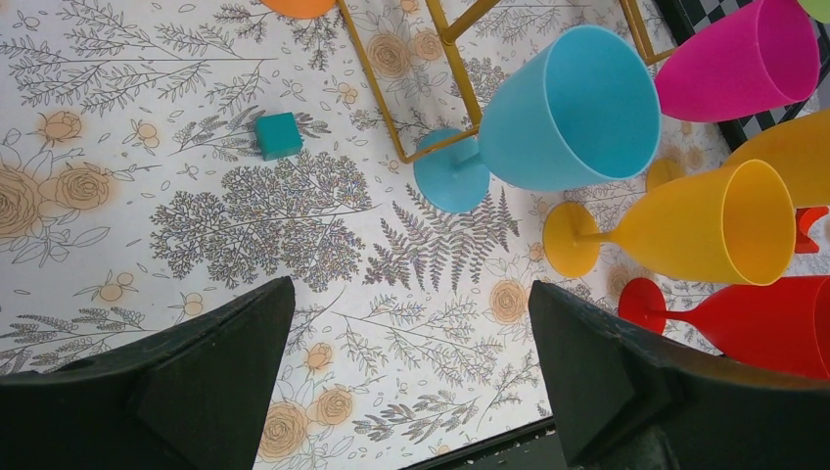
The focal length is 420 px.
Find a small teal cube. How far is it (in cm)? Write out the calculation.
Location: (278, 135)
Endpoints: (257, 140), (299, 130)
Span in pixels = √((299 − 257)² + (140 − 130)²) = 43 px
Actual span ≈ 2.9 cm
Depth = focal length × actual span / span in pixels = 420 × 2.9 / 43 = 28.3 cm
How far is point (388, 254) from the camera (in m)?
0.339
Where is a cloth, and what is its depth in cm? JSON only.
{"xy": [409, 289], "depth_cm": 34.5}
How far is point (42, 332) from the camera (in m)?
0.246
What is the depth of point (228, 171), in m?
0.295
